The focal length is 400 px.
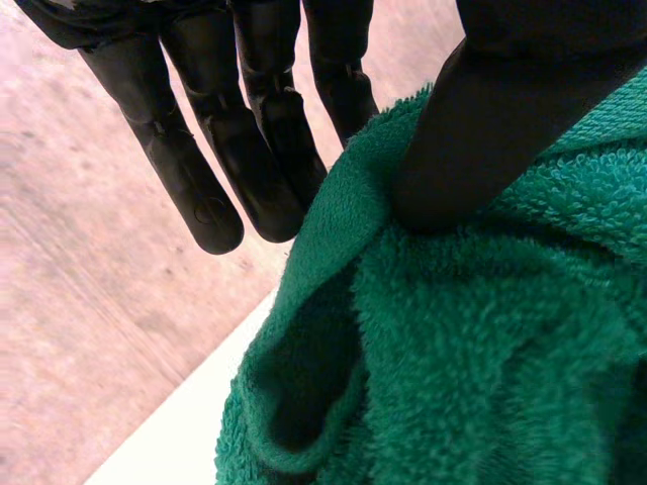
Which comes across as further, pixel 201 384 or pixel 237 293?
pixel 237 293

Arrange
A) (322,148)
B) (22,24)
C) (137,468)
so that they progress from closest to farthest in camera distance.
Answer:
(137,468) < (22,24) < (322,148)

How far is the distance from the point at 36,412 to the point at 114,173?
0.353 meters

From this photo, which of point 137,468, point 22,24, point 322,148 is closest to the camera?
point 137,468

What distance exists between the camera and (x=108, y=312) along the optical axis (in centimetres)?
58.7

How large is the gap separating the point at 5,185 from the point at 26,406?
29.8 cm

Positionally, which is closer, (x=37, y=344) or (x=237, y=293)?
(x=37, y=344)

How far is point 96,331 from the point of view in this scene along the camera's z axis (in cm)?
57.4

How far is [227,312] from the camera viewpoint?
694 mm

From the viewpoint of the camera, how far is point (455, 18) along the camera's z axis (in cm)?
125.7

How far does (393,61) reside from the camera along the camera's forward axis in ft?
3.448

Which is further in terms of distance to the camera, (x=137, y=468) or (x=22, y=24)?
(x=22, y=24)

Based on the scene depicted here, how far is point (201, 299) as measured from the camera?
2.198 feet

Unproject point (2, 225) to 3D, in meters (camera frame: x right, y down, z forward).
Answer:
(-0.433, -0.027, 0.528)

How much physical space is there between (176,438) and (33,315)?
0.260 m

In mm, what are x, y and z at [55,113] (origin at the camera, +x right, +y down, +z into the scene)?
(-399, -196, 582)

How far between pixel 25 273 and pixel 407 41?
1045 mm

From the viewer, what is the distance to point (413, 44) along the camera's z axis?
1.114 meters

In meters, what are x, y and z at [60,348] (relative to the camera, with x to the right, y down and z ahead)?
(-0.367, 0.142, 0.546)

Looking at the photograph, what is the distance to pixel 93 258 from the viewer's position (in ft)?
1.919

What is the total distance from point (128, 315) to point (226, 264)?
17.8 cm

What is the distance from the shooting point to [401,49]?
107.8cm

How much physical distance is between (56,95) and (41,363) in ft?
1.272
